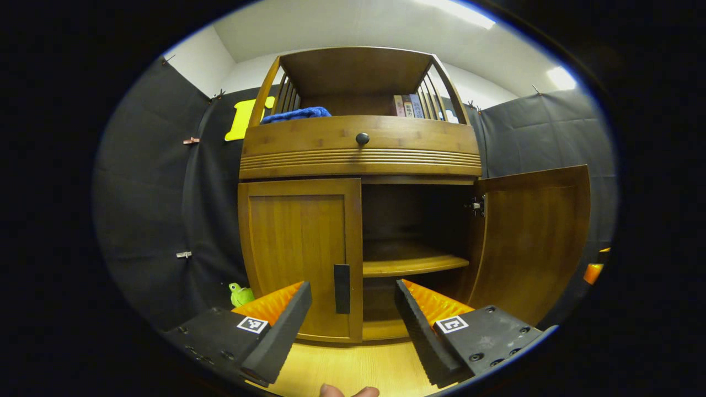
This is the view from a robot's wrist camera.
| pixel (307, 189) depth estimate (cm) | 34.9 |
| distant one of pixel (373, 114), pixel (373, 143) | pixel (373, 114) |
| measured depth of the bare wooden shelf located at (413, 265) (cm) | 37.5 |
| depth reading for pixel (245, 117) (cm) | 77.9 |
